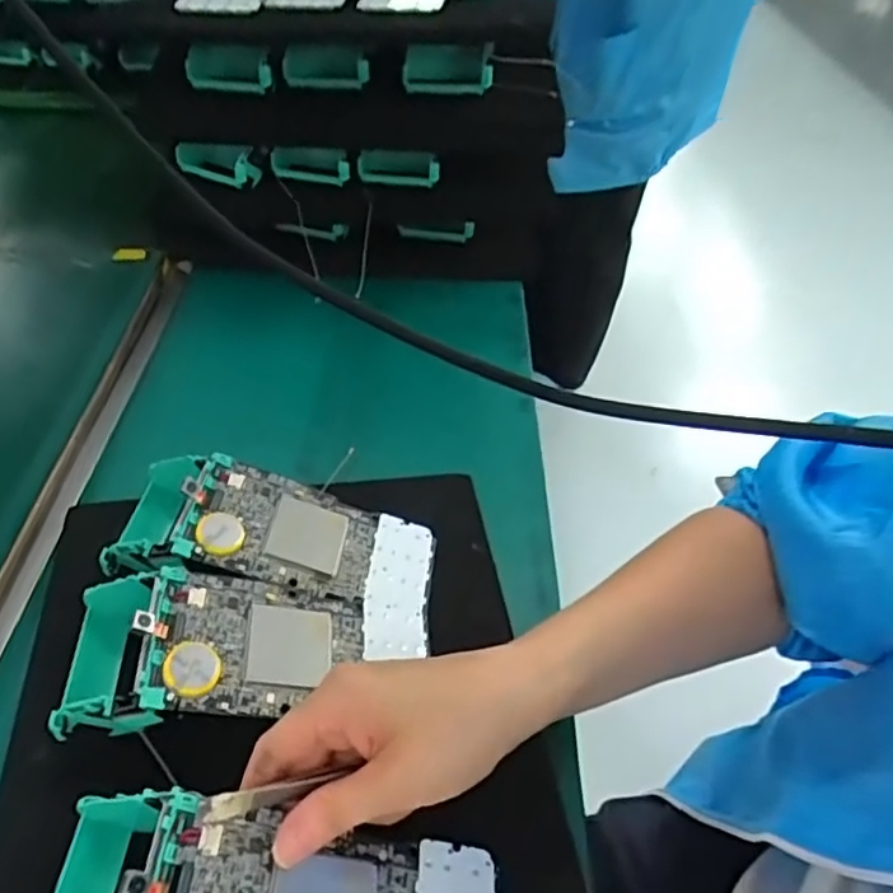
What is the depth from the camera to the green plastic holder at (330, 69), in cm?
54.1
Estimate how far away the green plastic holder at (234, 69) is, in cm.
55.0
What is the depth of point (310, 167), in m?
0.584
